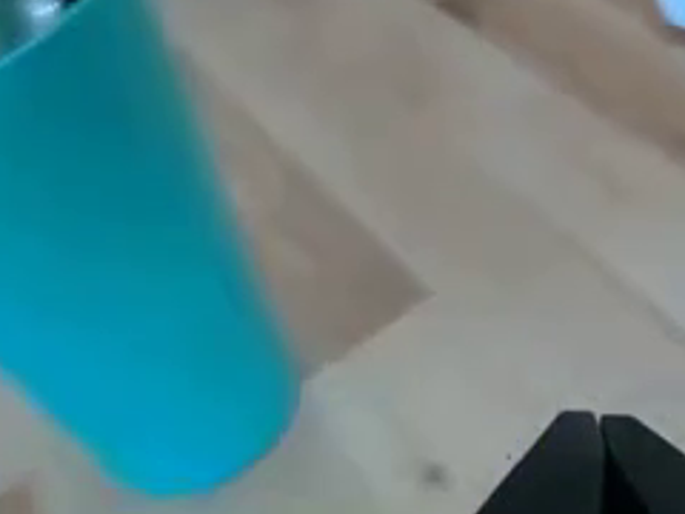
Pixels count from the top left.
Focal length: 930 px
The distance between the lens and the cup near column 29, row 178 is 17.0cm.
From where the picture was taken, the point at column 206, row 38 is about 39.9cm away.
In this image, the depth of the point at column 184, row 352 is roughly 21.5cm.
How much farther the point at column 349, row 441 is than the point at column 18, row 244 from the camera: 6.9cm.
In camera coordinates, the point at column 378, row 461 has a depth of 23.7cm.
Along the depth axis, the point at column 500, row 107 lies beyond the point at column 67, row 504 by 6.3cm.
